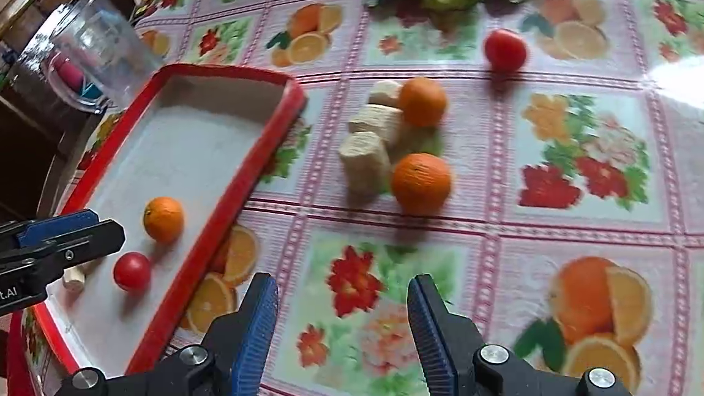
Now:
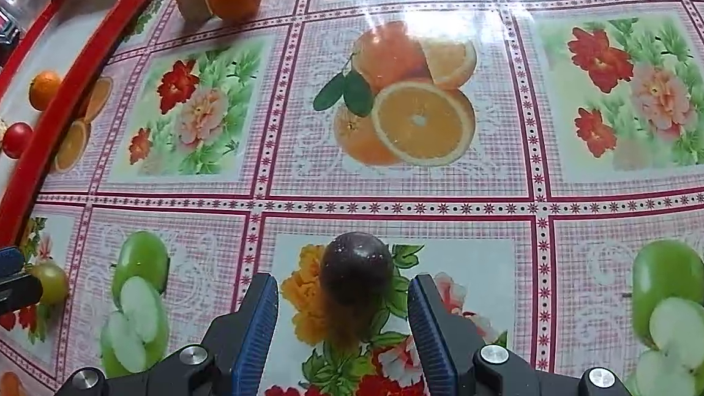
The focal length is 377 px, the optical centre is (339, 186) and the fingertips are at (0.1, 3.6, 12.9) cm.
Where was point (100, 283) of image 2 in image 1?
out of view
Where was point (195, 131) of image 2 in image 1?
[384, 353]
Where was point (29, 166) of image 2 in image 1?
[160, 325]
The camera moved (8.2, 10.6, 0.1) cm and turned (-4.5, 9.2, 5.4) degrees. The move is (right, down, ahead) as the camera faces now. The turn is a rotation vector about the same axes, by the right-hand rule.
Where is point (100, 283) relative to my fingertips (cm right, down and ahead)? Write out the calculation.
In image 1: out of view, so can't triangulate
Depth ≈ 17.7 cm
Right of the camera ≈ -13.6 cm
Down from the camera ≈ 5.5 cm
From the fingertips = (right, down, depth) - fingertips = (-13.6, 5.5, 17.7) - (0.1, 3.6, 12.9) = (-13.7, 1.9, 4.8) cm
Would closing now pinch that exact spot? no
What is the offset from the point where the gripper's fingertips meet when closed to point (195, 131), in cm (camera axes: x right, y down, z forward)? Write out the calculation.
In image 1: (384, 353)
Lens distortion: too large to triangulate
Depth ≈ 20.0 cm
Right of the camera ≈ -8.1 cm
Down from the camera ≈ -3.1 cm
From the fingertips = (right, down, depth) - fingertips = (-8.1, -3.1, 20.0) - (0.1, 3.6, 12.9) = (-8.2, -6.7, 7.1) cm
Would closing now pinch that exact spot? no
